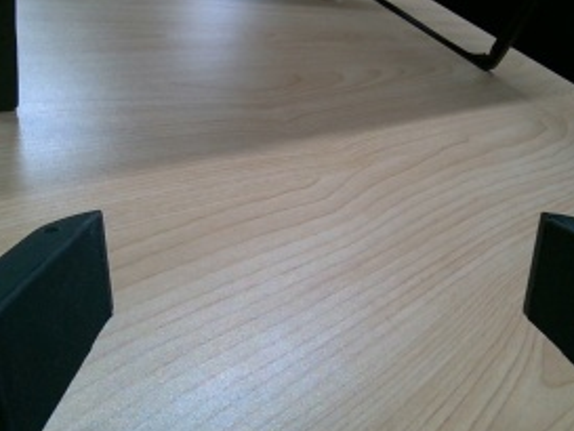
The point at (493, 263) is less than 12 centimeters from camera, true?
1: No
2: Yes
1
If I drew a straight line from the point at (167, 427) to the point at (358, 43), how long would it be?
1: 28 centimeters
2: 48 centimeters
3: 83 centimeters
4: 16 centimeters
2
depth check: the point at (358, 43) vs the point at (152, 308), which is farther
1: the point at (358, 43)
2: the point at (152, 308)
1
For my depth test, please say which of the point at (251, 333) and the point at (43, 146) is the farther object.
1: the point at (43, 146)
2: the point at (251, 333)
1
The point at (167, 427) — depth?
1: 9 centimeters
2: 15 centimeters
2
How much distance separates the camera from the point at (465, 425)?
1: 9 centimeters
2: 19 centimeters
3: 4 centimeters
2
